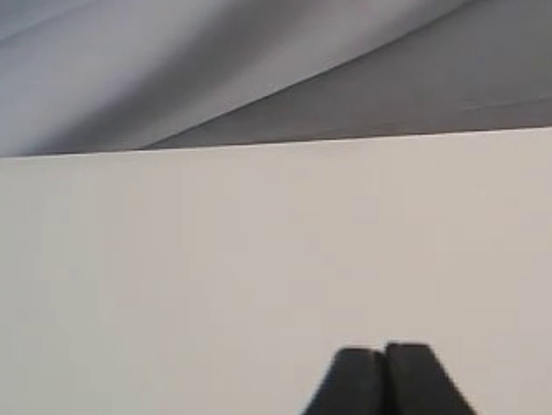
Checking: how far is pixel (388, 112) from my camera right now in cm? Leave out the unit.
Answer:
111.4
Please tell me the depth of pixel (445, 39) as seen from the camera. [cm] Leave out the unit.
Answer:
106.7
Measure pixel (347, 84) to pixel (134, 375), straight line. [cm] Leave out the unit.
Answer:
70.5
